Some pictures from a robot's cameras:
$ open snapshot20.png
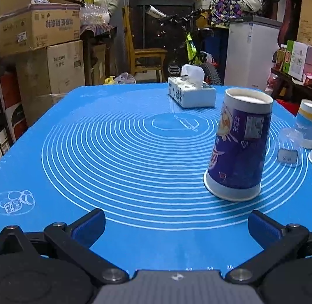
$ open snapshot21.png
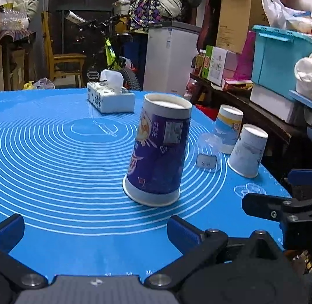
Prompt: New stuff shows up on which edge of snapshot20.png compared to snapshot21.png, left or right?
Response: Left.

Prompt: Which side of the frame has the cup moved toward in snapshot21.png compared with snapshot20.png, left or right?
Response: Left.

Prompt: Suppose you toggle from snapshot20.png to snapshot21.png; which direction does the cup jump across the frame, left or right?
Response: Left.

